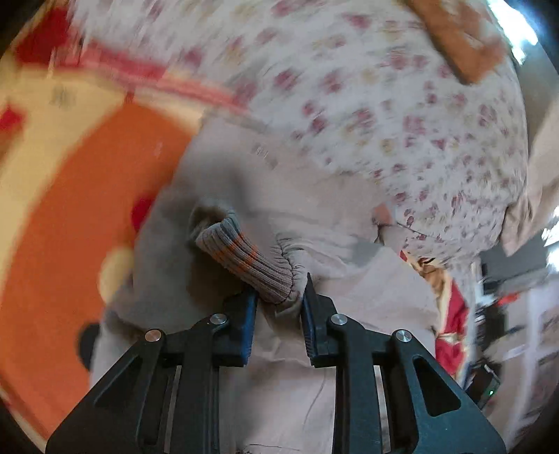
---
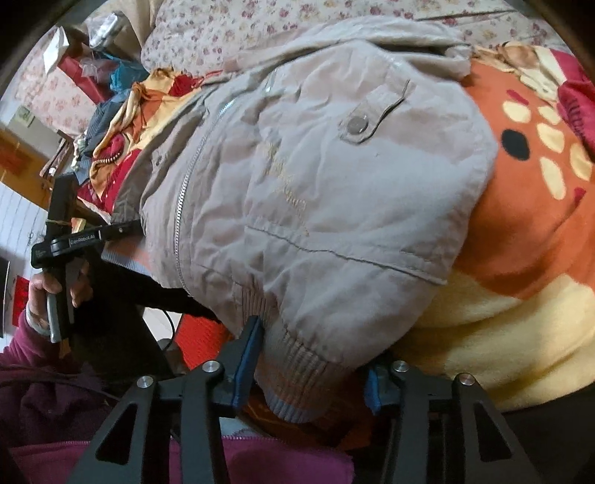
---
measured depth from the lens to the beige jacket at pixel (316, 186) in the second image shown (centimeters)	12.6
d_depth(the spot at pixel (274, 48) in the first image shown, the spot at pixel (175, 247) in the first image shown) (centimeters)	6.4
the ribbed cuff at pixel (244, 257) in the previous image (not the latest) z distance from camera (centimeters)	10.1
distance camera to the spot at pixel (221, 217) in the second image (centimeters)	15.1
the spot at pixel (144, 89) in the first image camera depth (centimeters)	16.2
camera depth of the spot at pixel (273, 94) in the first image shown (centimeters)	21.6
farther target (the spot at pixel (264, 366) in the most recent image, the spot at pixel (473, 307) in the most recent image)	spot at pixel (264, 366) in the most recent image
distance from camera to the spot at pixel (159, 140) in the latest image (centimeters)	25.7
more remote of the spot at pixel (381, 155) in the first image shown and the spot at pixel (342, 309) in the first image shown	spot at pixel (381, 155) in the first image shown
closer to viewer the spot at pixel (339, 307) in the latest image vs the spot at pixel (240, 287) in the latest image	spot at pixel (339, 307) in the latest image
